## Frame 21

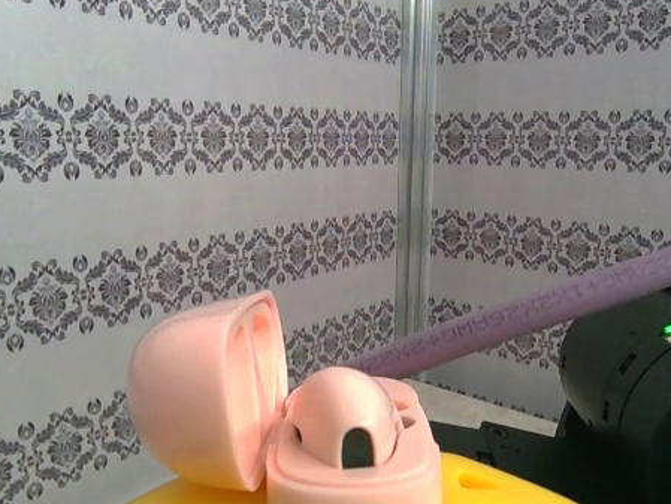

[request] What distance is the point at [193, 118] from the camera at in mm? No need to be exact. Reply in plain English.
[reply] Seen from the camera, the point at [193, 118] lies at a depth of 583 mm.
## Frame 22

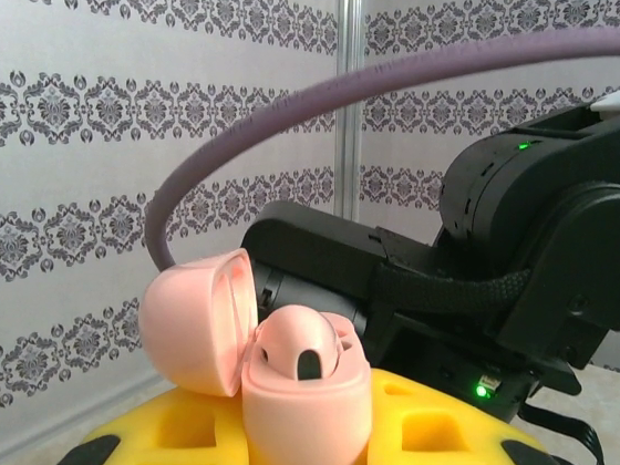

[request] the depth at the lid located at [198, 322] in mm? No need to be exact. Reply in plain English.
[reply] Along the camera's viewing axis, the lid located at [198, 322] is 64 mm out.
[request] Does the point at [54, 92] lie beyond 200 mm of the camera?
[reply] yep
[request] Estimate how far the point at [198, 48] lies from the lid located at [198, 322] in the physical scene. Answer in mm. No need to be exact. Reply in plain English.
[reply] A string stretched from the lid located at [198, 322] to the point at [198, 48] would measure 581 mm.
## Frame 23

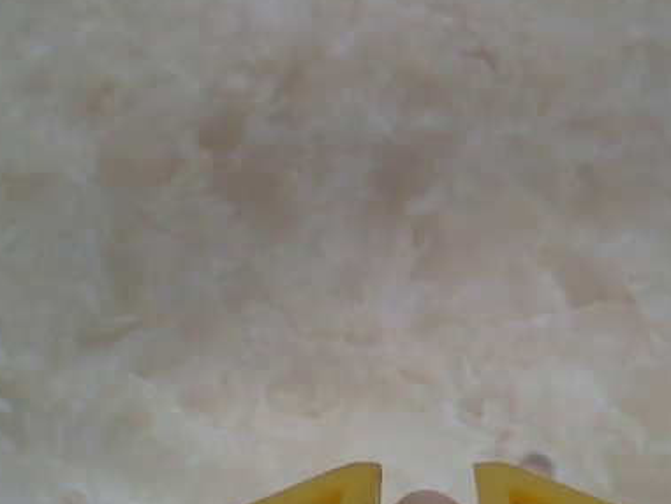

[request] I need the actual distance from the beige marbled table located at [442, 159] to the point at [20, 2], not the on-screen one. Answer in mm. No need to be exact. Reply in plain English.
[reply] The beige marbled table located at [442, 159] and the point at [20, 2] sit about 398 mm from each other.
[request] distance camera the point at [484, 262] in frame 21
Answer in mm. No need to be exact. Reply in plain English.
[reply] The depth of the point at [484, 262] in frame 21 is 815 mm.
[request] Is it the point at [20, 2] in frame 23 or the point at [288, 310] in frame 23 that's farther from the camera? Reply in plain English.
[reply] Comparing how far the point at [20, 2] in frame 23 and the point at [288, 310] in frame 23 are from the camera, the farther is the point at [20, 2] in frame 23.
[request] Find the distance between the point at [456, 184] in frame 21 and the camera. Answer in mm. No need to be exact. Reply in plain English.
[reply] The distance between the camera and the point at [456, 184] in frame 21 comes out to 826 mm.
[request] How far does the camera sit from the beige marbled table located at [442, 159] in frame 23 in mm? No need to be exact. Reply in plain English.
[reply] The distance from the camera to the beige marbled table located at [442, 159] in frame 23 is 413 mm.
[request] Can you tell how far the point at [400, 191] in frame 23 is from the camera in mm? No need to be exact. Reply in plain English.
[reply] The point at [400, 191] in frame 23 appears at a camera distance of 413 mm.
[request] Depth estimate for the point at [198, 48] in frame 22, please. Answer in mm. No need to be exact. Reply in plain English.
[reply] From where the picture was taken, the point at [198, 48] in frame 22 is about 568 mm away.
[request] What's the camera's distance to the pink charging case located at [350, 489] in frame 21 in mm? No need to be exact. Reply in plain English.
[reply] The distance from the camera to the pink charging case located at [350, 489] in frame 21 is 59 mm.
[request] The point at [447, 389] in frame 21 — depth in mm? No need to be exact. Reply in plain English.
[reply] Along the camera's viewing axis, the point at [447, 389] in frame 21 is 883 mm out.
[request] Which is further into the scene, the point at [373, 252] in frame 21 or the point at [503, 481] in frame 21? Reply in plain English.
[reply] Given the point at [373, 252] in frame 21 and the point at [503, 481] in frame 21, the farther one from the lens is the point at [373, 252] in frame 21.
